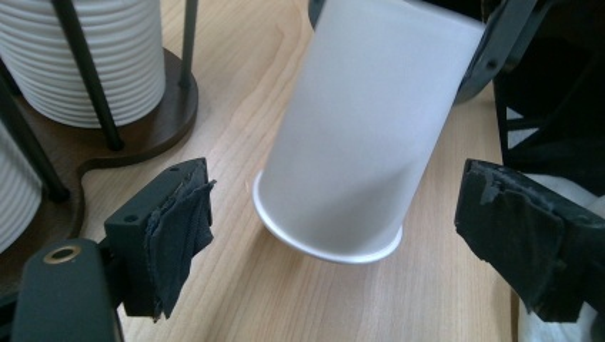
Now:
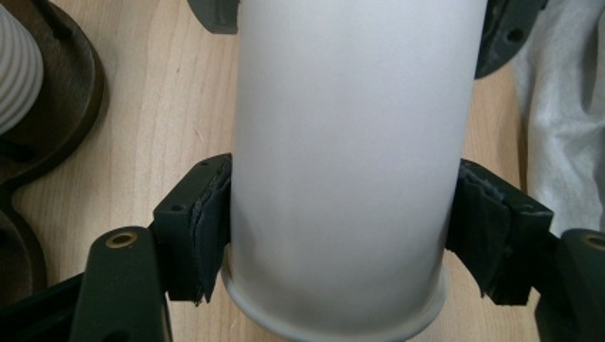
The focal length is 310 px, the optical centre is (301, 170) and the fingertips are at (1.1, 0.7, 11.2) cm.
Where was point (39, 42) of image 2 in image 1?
[167, 82]
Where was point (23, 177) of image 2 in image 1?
[106, 161]
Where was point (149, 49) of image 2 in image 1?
[234, 116]
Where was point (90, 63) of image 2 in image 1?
[192, 107]
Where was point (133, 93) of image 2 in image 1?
[209, 139]
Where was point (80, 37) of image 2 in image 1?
[194, 91]
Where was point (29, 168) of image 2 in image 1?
[114, 157]
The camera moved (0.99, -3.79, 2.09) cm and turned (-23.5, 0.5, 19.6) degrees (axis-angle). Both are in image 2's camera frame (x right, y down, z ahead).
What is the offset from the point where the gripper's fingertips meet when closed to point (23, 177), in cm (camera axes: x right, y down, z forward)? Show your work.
Same point in image 1: (106, 161)
Lens distortion: small
With the camera's turn undone = (106, 161) rotated by (23.5, -0.5, -19.6) degrees = (78, 102)
Parallax in y = 102 - 177 = -75 px
Pixels from centre = 102 - 170 = -68 px
Depth = (focal length · move down - pixels from centre · move ahead) / parallax = (310 · (-3.79) - (-68) · 2.09) / (-75) = (-1174.9 - (-142.12)) / (-75) = -1032.78 / (-75) = 13.8 cm
Right of the camera = (x - centre x) · depth / focal length = (23 - 301) · 13.8 / 310 = -12.4 cm
Down from the camera = (y - centre y) · depth / focal length = (177 - 170) · 13.8 / 310 = 0.3 cm
From the fingertips = (right, down, depth) - fingertips = (-12.4, 0.3, 13.8) - (1.1, 0.7, 11.2) = (-13.5, -0.4, 2.6) cm
Between the fingers? no
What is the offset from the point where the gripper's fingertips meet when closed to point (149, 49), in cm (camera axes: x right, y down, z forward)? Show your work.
Same point in image 1: (234, 116)
Lens distortion: small
With the camera's turn undone = (234, 116) rotated by (23.5, -0.5, -19.6) degrees = (180, 2)
Parallax in y = 2 - 49 = -47 px
Pixels from centre = 2 - 170 = -168 px
Depth = (focal length · move down - pixels from centre · move ahead) / parallax = (310 · (-3.79) - (-168) · 2.09) / (-47) = (-1174.9 - (-351.12)) / (-47) = -823.78 / (-47) = 17.5 cm
Right of the camera = (x - centre x) · depth / focal length = (149 - 301) · 17.5 / 310 = -8.6 cm
Down from the camera = (y - centre y) · depth / focal length = (49 - 170) · 17.5 / 310 = -6.8 cm
From the fingertips = (right, down, depth) - fingertips = (-8.6, -6.8, 17.5) - (1.1, 0.7, 11.2) = (-9.7, -7.5, 6.3) cm
Between the fingers? no
